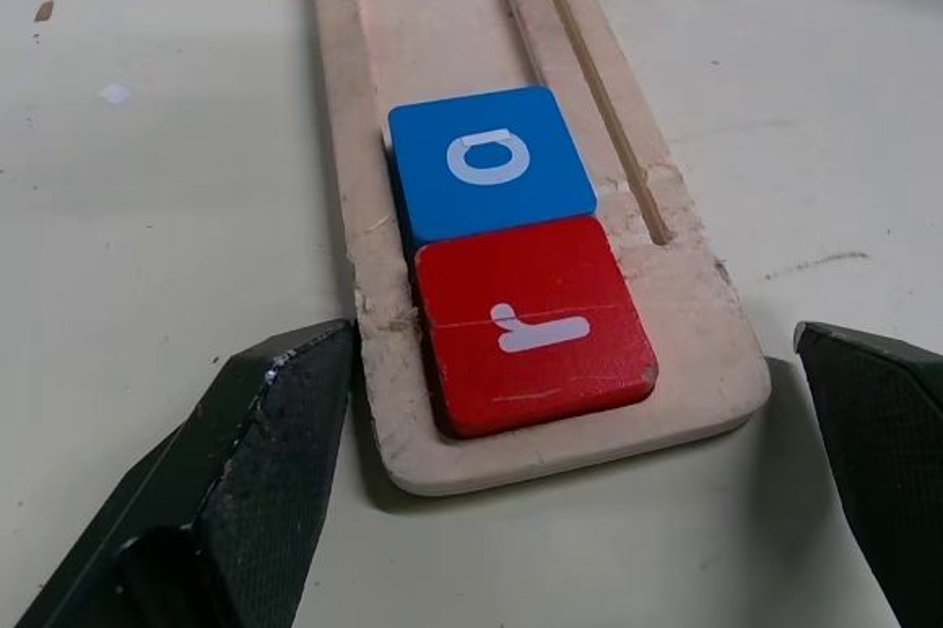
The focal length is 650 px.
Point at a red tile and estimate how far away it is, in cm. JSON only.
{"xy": [532, 319], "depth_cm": 9.4}
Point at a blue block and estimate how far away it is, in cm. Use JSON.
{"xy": [490, 163], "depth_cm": 10.8}
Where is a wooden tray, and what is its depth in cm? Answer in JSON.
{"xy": [446, 0], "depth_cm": 14.8}
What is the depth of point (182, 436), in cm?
6.5
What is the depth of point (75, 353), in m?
0.101
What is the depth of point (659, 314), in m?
0.103
